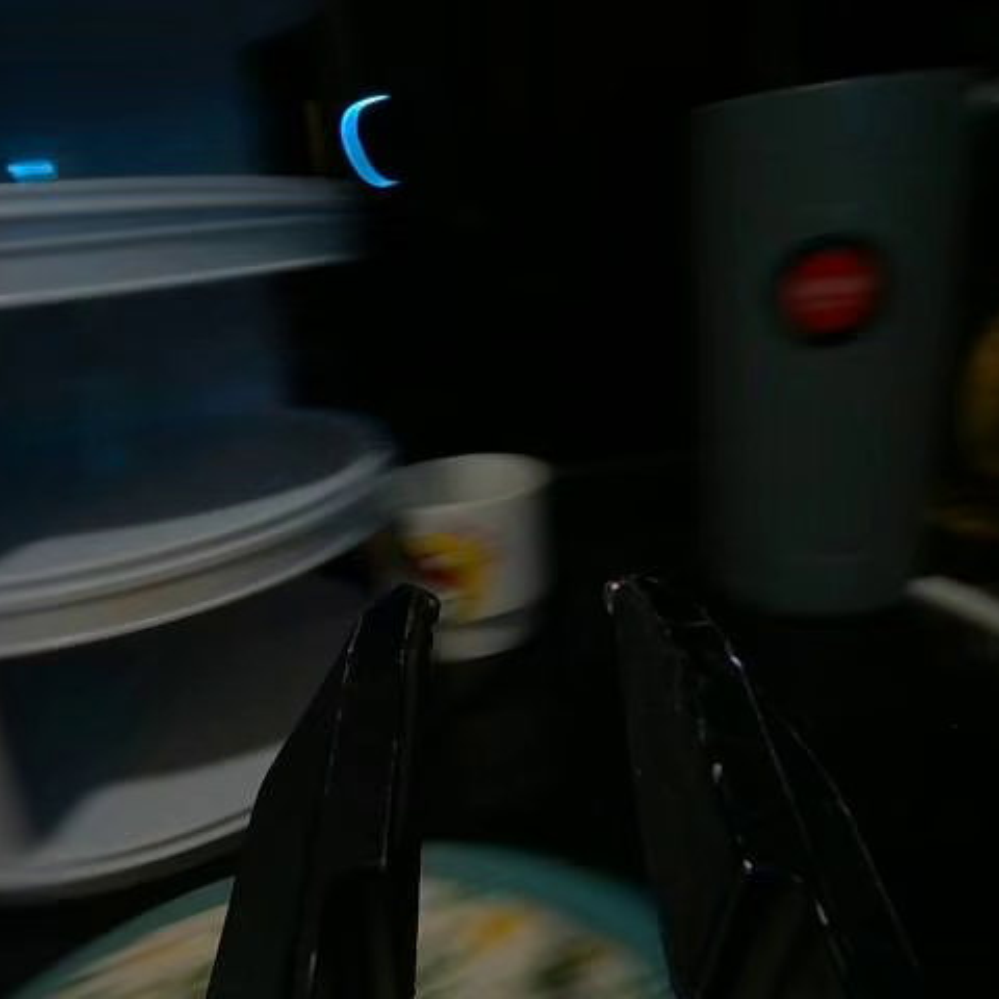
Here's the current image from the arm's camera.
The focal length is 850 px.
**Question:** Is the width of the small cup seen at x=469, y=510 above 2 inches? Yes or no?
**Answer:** Yes

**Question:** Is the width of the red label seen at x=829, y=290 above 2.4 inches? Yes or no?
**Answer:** No

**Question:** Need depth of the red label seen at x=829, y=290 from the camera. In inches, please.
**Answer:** I'd say 14.2 inches.

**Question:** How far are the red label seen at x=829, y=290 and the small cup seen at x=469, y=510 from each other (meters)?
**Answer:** It comes to 0.181 meters.

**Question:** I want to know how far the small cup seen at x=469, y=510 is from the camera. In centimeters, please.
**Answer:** Approximately 38.5 centimeters.

